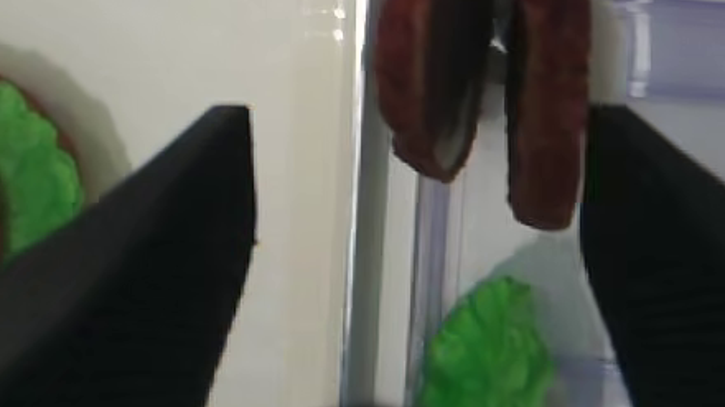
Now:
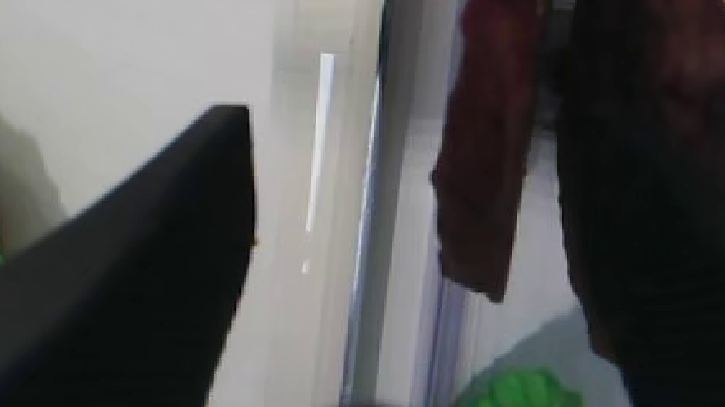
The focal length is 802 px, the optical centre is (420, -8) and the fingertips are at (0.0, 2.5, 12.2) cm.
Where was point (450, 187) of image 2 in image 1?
[383, 71]
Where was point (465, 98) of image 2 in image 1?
[388, 9]
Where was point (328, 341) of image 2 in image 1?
[339, 265]
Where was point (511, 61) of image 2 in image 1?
out of view
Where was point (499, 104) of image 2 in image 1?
[408, 9]
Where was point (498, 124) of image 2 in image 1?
[408, 22]
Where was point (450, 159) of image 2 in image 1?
[380, 51]
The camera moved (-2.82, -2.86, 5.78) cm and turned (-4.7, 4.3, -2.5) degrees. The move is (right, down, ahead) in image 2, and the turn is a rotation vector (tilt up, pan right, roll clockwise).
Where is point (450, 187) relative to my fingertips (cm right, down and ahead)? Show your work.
Match in image 1: (383, 71)
Lens distortion: small
Corrected for the turn = (383, 71) rotated by (4.7, -4.3, 2.5) degrees = (321, 2)
Disparity in y = 2 - 187 = -185 px
Pixels from centre = 2 - (-8) = 10 px
Depth = (focal length * move down - pixels from centre * move ahead) / disparity = (802 * (-2.86) - 10 * 5.78) / (-185) = (-2293.72 - 57.8) / (-185) = -2351.52 / (-185) = 12.7 cm
Right of the camera = (x - centre x) * depth / focal length = (450 - 420) * 12.7 / 802 = 0.5 cm
Down from the camera = (y - centre y) * depth / focal length = (187 - (-8)) * 12.7 / 802 = 3.1 cm
From the fingertips = (right, down, depth) - fingertips = (0.5, 3.1, 12.7) - (0.0, 2.5, 12.2) = (0.5, 0.6, 0.5) cm
Would the fingertips close on that exact spot? yes
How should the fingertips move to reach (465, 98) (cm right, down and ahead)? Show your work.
Match in image 1: (388, 9)
Lens distortion: small
Corrected for the turn = (388, 9) rotated by (4.7, -4.3, 2.5) degrees = (328, -60)
Disparity in y = -60 - 98 = -158 px
Pixels from centre = -60 - (-8) = -52 px
Depth = (focal length * move down - pixels from centre * move ahead) / disparity = (802 * (-2.86) - (-52) * 5.78) / (-158) = (-2293.72 - (-300.56)) / (-158) = -1993.16 / (-158) = 12.6 cm
Right of the camera = (x - centre x) * depth / focal length = (465 - 420) * 12.6 / 802 = 0.7 cm
Down from the camera = (y - centre y) * depth / focal length = (98 - (-8)) * 12.6 / 802 = 1.7 cm
From the fingertips = (right, down, depth) - fingertips = (0.7, 1.7, 12.6) - (0.0, 2.5, 12.2) = (0.7, -0.8, 0.4) cm
Would the fingertips close on that exact spot? maybe
